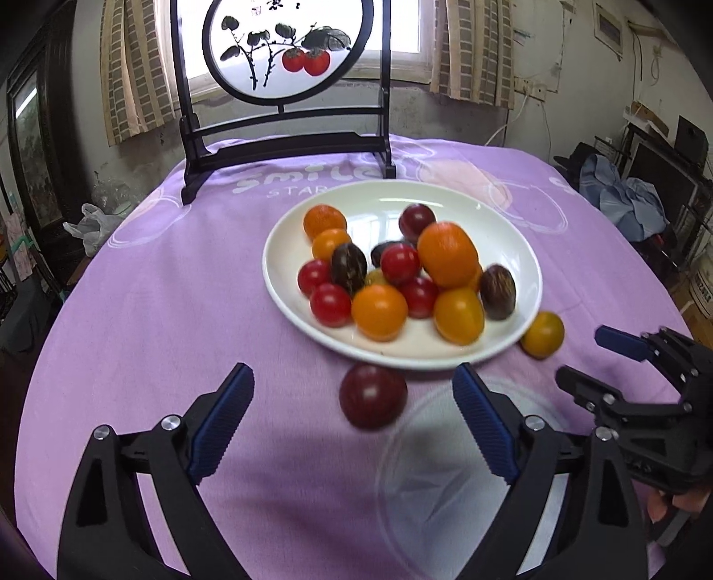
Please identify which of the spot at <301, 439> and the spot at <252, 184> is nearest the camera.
The spot at <301, 439>
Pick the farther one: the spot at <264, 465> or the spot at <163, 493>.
The spot at <264, 465>
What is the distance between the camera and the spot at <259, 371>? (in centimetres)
Approximately 18.4 cm
